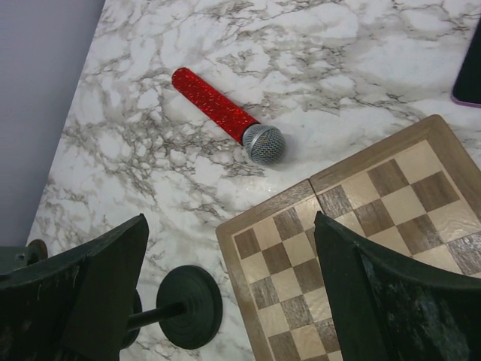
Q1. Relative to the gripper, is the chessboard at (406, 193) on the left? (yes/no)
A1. no

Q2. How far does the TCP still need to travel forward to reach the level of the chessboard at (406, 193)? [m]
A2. 0.095 meters

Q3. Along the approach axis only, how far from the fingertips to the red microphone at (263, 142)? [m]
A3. 0.182 meters

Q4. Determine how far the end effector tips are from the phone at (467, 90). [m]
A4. 0.293 meters

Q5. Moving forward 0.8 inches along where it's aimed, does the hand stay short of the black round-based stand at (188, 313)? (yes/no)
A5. yes

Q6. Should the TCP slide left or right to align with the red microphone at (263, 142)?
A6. right

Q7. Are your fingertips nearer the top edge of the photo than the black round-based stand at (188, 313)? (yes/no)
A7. yes

